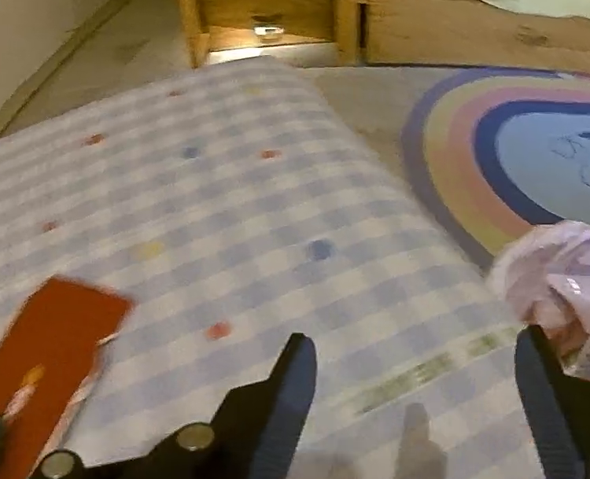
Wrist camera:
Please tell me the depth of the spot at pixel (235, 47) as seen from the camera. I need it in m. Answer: From the viewpoint of this photo, the spot at pixel (235, 47) is 1.43 meters away.
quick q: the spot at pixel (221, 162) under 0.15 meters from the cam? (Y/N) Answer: N.
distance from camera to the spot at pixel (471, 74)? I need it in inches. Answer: Looking through the camera, the spot at pixel (471, 74) is about 48 inches away.
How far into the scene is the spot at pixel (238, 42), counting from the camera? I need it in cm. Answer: In camera coordinates, the spot at pixel (238, 42) has a depth of 142 centimeters.
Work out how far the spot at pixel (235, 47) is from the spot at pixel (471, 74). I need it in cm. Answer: The straight-line distance between the spot at pixel (235, 47) and the spot at pixel (471, 74) is 72 centimeters.
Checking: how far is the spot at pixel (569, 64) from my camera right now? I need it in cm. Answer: The estimated depth of the spot at pixel (569, 64) from the camera is 119 centimeters.
